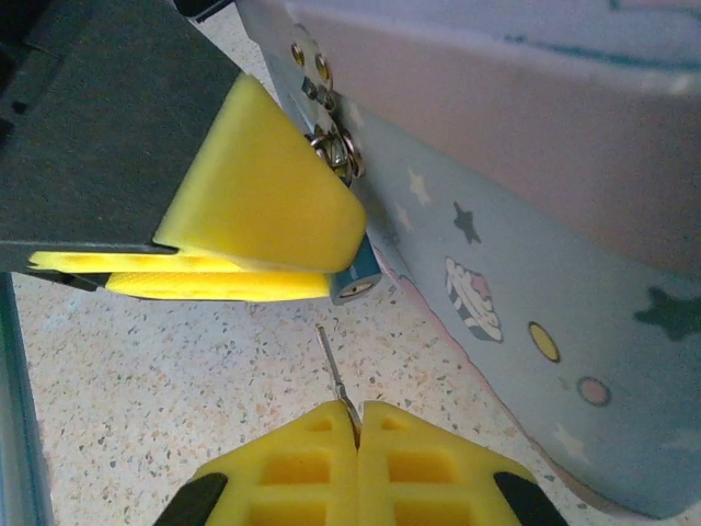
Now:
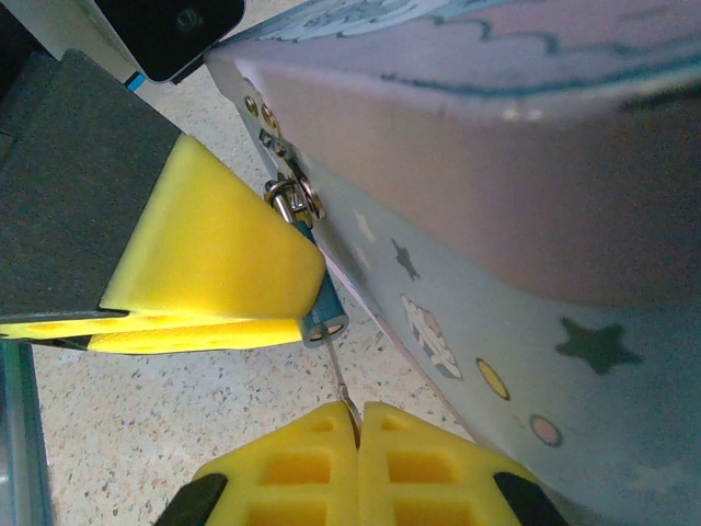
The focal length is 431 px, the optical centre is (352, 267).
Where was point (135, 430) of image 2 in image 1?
[132, 384]
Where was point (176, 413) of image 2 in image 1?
[177, 367]
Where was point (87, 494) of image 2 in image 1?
[81, 448]
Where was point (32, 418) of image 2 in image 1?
[18, 375]
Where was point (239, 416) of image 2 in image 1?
[245, 369]
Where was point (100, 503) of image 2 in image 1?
[96, 456]
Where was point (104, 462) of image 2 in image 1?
[100, 417]
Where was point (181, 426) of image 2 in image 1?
[182, 380]
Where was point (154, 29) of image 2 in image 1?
out of view
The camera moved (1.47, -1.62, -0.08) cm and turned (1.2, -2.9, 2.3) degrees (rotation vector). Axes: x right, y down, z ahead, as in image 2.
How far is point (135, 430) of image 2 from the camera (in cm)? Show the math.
Match in image 1: (132, 384)
Lens distortion: small
With the camera's turn undone = (132, 384) rotated by (-1.2, 2.9, -2.3) degrees = (163, 399)
Disparity in y = 399 - 430 = -31 px
Pixels from centre = 399 - 267 = 132 px
Depth = (focal length · move down - pixels from centre · move ahead) / disparity = (431 · (-1.62) - 132 · (-0.08)) / (-31) = (-698.22 - (-10.56)) / (-31) = -687.66 / (-31) = 22.2 cm
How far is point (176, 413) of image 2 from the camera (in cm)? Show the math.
Match in image 1: (177, 367)
Lens distortion: small
With the camera's turn undone = (177, 367) rotated by (-1.2, 2.9, -2.3) degrees = (205, 381)
Disparity in y = 381 - 413 = -32 px
Pixels from centre = 381 - 267 = 114 px
Depth = (focal length · move down - pixels from centre · move ahead) / disparity = (431 · (-1.62) - 114 · (-0.08)) / (-32) = (-698.22 - (-9.12)) / (-32) = -689.1 / (-32) = 21.5 cm
